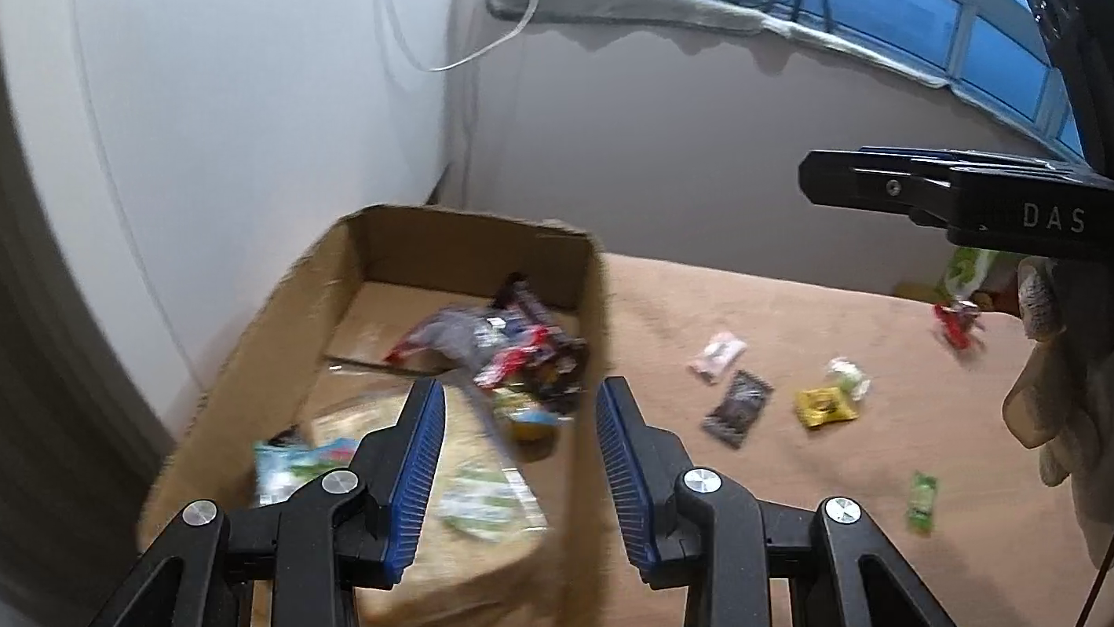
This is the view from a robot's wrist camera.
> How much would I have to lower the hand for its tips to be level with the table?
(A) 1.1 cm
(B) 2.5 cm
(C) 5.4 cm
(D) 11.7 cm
D
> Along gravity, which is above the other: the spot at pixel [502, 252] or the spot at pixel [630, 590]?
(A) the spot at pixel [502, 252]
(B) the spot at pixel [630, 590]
A
